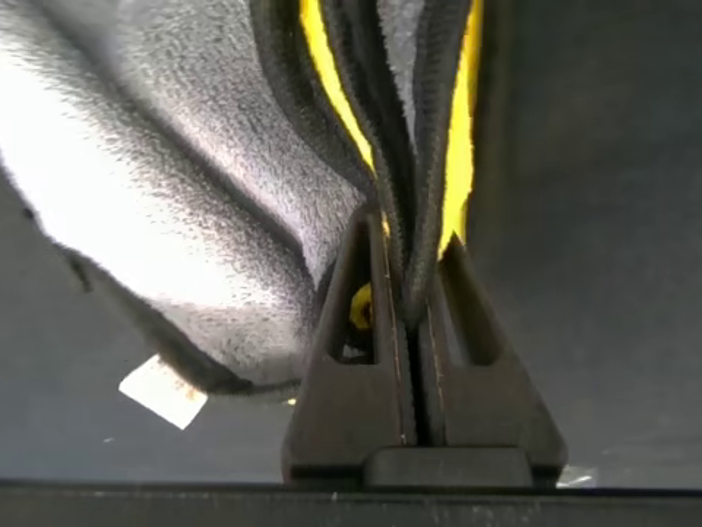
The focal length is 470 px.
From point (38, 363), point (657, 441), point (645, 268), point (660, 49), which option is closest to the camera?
point (660, 49)

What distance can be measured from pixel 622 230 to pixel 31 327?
0.281 m

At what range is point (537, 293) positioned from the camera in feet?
0.633

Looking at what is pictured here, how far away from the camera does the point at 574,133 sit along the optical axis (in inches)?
6.37

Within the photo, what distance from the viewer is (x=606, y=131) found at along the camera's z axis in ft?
0.524

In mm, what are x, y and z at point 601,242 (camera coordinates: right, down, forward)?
(95, -8, 179)

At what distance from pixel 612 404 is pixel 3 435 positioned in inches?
13.82

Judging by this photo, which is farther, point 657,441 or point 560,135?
point 657,441

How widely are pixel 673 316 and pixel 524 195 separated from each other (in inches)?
3.23

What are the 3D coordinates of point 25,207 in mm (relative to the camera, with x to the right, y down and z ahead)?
(-145, -25, 207)

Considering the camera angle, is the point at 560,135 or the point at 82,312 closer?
the point at 560,135

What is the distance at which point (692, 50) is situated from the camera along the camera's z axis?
14.4 cm

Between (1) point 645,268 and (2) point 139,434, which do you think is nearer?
(1) point 645,268

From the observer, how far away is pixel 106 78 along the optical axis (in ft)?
0.546

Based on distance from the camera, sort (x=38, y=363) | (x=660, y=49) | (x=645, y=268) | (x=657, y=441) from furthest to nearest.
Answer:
(x=38, y=363), (x=657, y=441), (x=645, y=268), (x=660, y=49)

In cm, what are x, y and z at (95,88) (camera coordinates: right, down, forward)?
(-9.1, -6.3, 16.7)

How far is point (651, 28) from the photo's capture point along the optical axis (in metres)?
0.143

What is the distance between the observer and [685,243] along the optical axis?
175 millimetres

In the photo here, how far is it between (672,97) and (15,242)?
27.2cm

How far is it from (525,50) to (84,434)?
1.004 ft

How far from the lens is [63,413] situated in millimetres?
276

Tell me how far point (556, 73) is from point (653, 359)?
0.422 ft

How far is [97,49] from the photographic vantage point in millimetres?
162
